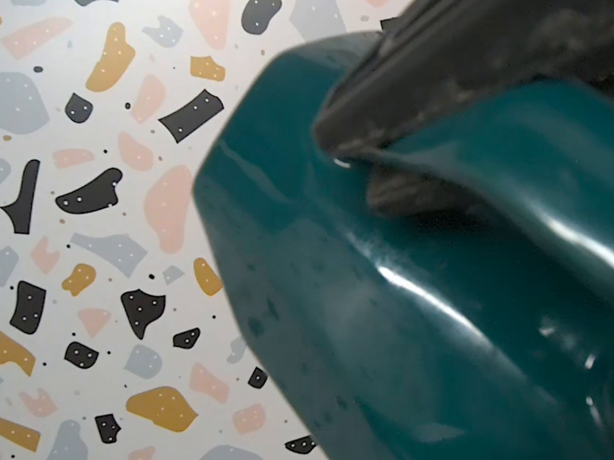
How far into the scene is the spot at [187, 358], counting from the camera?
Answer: 53.4cm
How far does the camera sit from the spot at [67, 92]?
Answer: 50.3cm
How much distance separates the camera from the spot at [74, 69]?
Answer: 50.0cm
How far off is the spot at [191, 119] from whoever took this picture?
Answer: 50.0cm
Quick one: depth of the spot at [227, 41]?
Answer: 48.8cm
